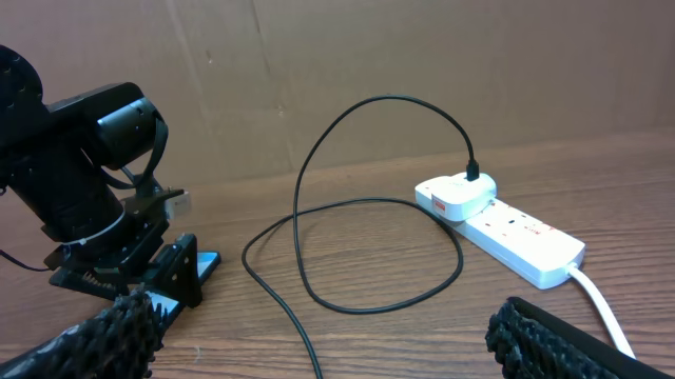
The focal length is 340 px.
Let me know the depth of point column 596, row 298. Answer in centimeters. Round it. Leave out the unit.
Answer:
27
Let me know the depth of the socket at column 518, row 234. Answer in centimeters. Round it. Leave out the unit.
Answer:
34
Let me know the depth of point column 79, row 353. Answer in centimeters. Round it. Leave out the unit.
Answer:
6
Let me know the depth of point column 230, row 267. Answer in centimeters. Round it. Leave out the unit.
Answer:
42
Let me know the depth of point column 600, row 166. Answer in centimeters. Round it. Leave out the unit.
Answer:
47
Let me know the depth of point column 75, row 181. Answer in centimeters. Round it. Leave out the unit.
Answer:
28
